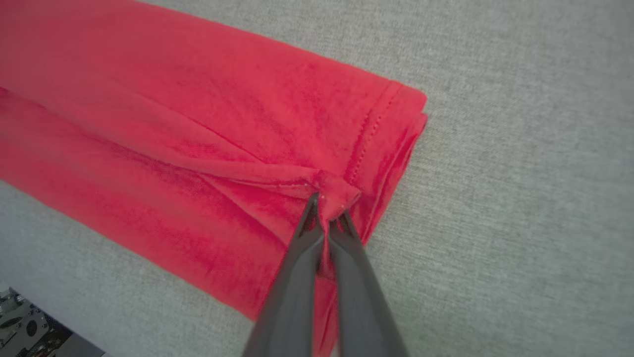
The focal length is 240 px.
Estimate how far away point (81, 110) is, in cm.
13.7
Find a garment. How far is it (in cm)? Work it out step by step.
Pixel: (181, 124)
Opposite edges: (144, 256), (225, 26)
Apparent span = sqrt((225 - 144)**2 + (256 - 26)**2) = 244 px
True span ~ 13.2 cm
Distance from the camera = focal length * true span / apparent span = 240 * 13.2 / 244 = 13.0 cm
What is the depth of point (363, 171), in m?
0.104
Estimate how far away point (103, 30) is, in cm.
14.5
